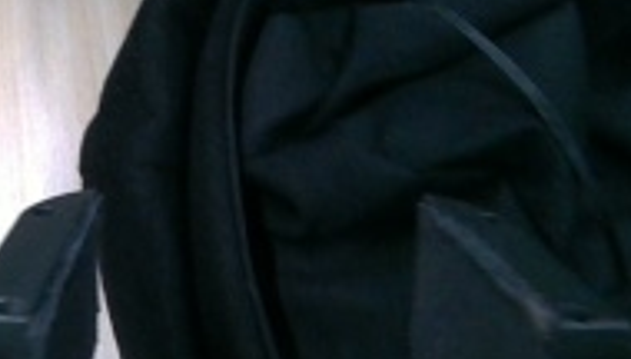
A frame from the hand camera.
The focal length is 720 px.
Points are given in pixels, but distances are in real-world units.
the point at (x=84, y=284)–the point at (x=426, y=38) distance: 3.8 inches
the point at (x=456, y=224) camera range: 3.7 inches
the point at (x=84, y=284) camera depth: 3.4 inches
